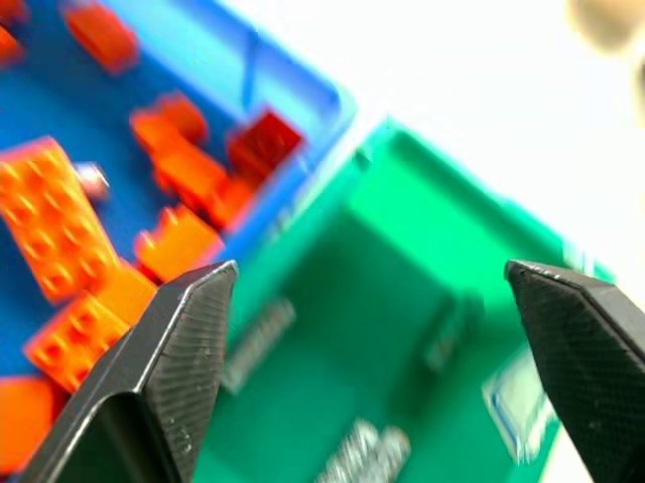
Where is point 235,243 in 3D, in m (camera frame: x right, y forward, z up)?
(-0.028, 0.139, 0.000)

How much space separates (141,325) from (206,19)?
0.580 ft

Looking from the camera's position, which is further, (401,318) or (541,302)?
(401,318)

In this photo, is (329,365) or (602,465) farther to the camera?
(329,365)

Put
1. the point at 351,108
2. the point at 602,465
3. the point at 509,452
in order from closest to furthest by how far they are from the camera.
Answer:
the point at 602,465 → the point at 509,452 → the point at 351,108

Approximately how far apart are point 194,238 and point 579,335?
5.73 inches

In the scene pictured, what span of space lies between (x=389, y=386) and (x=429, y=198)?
0.305 ft

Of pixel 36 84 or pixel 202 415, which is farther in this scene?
pixel 36 84

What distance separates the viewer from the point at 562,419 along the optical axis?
76 millimetres

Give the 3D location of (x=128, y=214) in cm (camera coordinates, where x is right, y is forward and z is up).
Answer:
(-8.9, 18.8, 1.3)

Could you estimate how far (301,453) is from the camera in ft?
0.574

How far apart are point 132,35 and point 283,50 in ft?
0.322

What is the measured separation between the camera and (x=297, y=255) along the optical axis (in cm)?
14.3

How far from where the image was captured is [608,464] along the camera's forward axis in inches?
2.53

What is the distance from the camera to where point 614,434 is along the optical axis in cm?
6.3

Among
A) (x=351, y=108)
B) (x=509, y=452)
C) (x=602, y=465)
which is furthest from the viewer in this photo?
(x=351, y=108)

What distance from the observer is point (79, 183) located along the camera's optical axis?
17.5 centimetres

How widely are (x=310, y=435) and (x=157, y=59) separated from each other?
0.209 metres

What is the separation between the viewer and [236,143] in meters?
0.197

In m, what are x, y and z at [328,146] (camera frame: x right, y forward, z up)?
(0.005, 0.164, 0.039)

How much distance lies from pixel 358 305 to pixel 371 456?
2.70 inches

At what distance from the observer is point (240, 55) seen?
197 millimetres

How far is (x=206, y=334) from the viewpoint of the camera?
0.077m
